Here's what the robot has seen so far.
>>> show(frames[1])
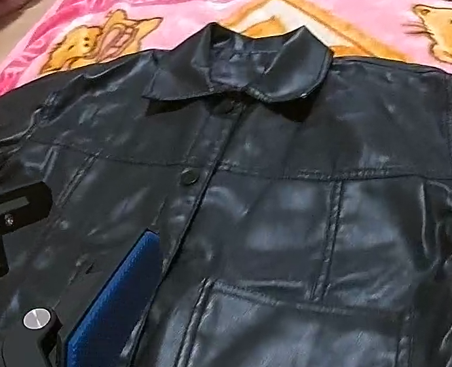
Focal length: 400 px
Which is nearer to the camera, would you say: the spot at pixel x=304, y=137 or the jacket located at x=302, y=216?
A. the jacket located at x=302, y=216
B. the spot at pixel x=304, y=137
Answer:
A
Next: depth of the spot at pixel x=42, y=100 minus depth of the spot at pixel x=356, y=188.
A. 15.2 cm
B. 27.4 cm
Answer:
A
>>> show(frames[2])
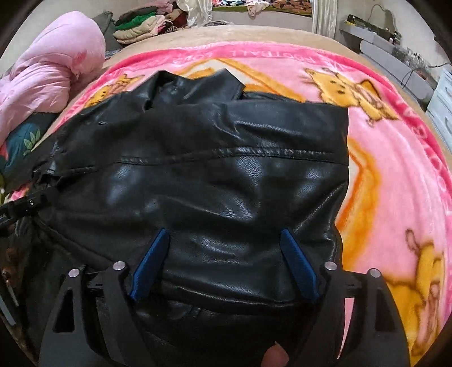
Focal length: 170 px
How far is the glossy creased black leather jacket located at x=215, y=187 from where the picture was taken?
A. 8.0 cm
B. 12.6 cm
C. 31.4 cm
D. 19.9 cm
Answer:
B
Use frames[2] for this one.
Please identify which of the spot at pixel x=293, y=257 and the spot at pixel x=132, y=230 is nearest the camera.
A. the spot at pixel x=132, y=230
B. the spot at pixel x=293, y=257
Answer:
B
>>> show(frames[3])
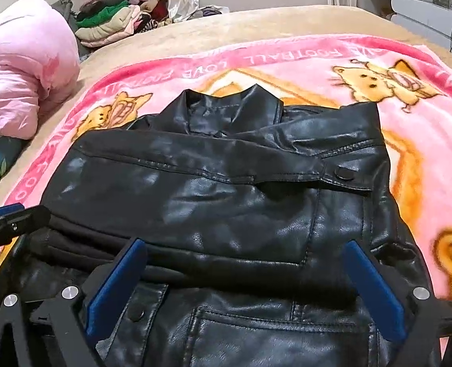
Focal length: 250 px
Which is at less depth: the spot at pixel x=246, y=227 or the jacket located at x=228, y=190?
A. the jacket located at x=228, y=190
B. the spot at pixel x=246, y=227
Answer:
B
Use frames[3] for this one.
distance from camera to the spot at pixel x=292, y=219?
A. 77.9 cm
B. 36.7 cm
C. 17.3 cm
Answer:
C
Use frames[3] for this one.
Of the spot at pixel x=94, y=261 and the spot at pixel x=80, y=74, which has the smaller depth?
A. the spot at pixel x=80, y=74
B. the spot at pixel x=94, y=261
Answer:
B
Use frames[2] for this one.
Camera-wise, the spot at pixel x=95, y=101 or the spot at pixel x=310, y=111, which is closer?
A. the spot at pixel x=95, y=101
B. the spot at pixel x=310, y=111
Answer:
B
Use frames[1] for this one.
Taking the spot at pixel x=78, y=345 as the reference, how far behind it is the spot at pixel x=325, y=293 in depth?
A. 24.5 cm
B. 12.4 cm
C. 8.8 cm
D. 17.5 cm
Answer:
D
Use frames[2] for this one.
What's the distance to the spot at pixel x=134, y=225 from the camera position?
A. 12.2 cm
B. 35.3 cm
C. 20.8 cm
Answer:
A
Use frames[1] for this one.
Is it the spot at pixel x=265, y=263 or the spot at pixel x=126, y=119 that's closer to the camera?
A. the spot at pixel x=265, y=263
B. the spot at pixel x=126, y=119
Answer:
A
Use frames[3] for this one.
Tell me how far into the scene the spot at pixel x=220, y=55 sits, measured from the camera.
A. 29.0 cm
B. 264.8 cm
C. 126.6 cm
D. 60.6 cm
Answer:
D
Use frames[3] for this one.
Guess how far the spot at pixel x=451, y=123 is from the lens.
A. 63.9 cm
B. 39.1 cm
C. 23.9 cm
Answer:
C
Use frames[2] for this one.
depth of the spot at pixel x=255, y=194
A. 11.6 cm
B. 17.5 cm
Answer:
A
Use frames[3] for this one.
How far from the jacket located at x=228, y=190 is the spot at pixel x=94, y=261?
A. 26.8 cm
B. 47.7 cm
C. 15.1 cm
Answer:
C
